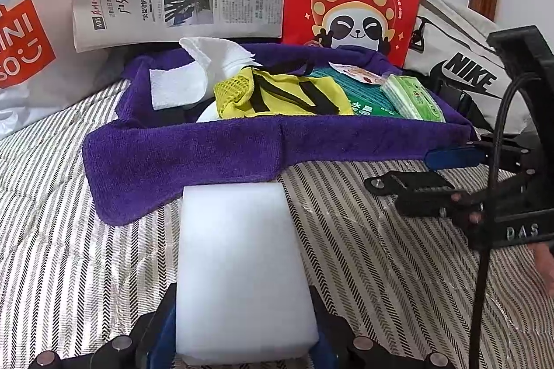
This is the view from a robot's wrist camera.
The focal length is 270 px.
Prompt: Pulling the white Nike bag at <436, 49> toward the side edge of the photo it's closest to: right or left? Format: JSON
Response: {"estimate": "right"}

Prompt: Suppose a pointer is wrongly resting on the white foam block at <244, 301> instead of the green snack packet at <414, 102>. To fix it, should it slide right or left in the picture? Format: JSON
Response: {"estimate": "right"}

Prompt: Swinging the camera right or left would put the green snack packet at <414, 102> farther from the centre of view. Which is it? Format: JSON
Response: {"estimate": "left"}

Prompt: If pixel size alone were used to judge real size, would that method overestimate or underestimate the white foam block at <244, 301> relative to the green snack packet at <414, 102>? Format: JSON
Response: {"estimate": "overestimate"}

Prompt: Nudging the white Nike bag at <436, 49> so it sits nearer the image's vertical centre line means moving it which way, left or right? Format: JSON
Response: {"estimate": "left"}

